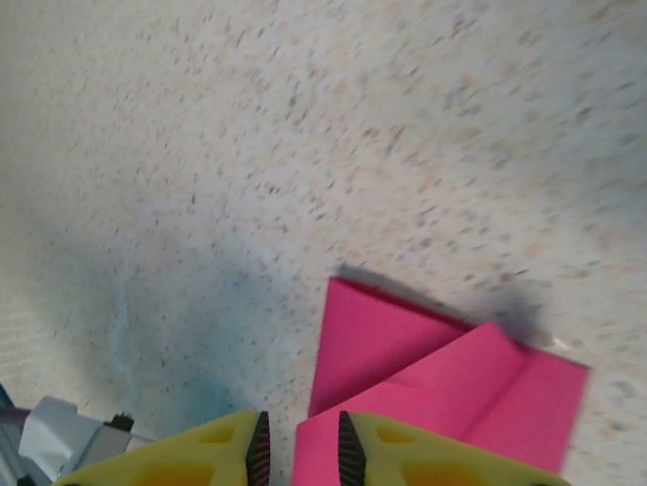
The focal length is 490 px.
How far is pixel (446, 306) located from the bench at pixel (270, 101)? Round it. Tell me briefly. Around 12 cm, point to point.
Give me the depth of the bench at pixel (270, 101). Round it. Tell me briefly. The camera is 22 cm from the bench at pixel (270, 101).
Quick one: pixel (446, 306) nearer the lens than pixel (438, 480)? no
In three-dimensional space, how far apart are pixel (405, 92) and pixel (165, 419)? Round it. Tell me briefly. My estimate is 24 cm.
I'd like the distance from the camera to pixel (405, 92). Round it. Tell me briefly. That's 17 cm.
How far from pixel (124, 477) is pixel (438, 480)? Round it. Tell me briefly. My estimate is 4 cm.
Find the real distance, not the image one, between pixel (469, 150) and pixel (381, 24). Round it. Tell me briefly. approx 6 cm
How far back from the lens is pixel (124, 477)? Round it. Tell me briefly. About 6 cm.
